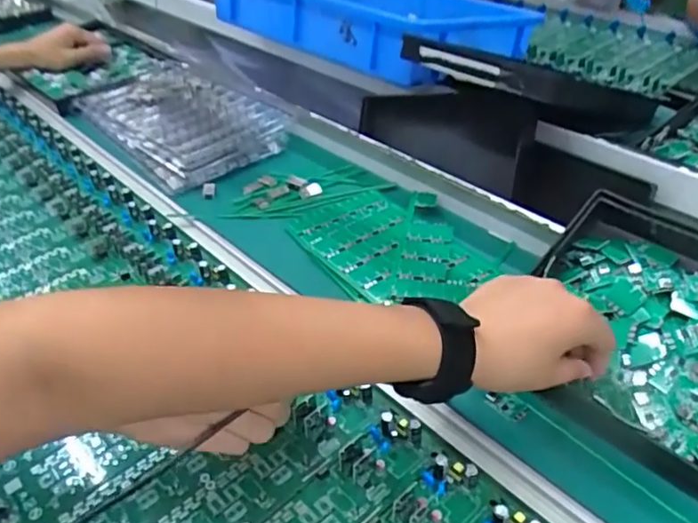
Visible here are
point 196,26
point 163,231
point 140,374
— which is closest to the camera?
point 140,374

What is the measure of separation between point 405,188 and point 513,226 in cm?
13.1

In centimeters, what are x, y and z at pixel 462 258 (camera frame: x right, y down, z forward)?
(10.3, -0.2, 54.6)

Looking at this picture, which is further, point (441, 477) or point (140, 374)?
point (441, 477)

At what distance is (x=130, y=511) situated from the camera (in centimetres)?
38.7

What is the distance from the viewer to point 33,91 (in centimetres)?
92.8

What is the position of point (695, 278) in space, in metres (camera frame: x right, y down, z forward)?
(0.252, 0.012, 0.440)

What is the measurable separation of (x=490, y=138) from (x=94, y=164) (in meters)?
0.472

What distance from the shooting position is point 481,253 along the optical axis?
0.552 metres

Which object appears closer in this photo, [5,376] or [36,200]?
[5,376]

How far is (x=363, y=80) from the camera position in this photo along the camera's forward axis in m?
0.844

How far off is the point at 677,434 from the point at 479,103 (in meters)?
0.404

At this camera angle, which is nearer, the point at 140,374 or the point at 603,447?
the point at 140,374

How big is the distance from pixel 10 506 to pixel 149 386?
0.202 metres

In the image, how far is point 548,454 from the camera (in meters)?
0.398

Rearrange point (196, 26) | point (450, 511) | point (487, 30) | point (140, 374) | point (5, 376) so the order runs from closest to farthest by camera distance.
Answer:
point (5, 376), point (140, 374), point (450, 511), point (487, 30), point (196, 26)

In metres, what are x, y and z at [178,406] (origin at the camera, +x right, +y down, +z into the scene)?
(-0.083, 0.070, 0.289)

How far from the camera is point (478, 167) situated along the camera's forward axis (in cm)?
72.5

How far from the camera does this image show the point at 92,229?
622 mm

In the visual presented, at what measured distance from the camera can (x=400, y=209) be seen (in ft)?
1.991

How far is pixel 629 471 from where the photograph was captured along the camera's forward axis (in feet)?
1.251

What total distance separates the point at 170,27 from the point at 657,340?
1270 mm

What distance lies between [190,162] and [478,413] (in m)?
0.413
